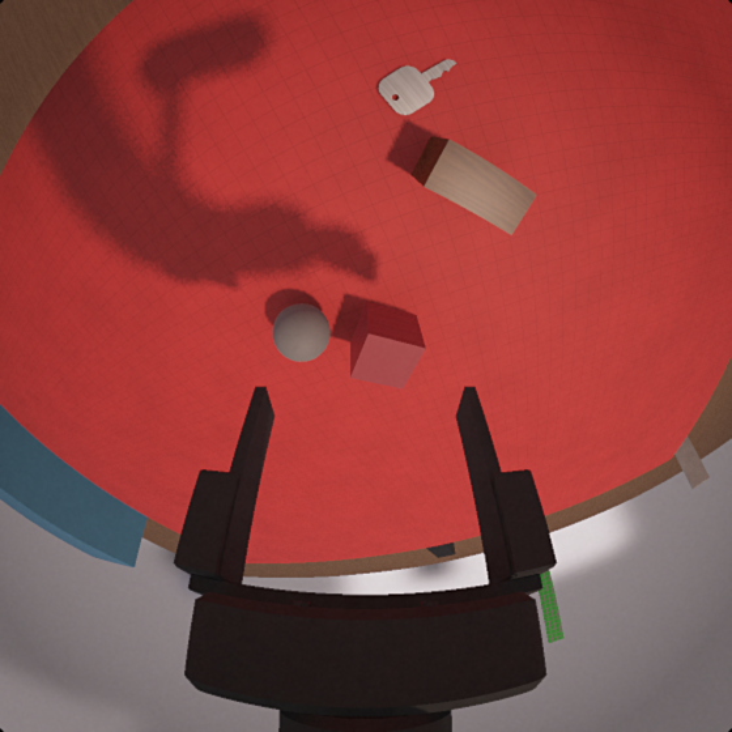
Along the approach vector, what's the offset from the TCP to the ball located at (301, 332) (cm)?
6 centimeters.
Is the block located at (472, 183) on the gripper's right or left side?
Right.
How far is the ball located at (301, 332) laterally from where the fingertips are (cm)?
Left: 4 centimeters.
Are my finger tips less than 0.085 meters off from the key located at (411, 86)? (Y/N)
N.
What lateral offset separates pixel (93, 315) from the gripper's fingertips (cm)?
Left: 25 centimeters.
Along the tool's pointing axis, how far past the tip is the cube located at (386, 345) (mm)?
61 millimeters.
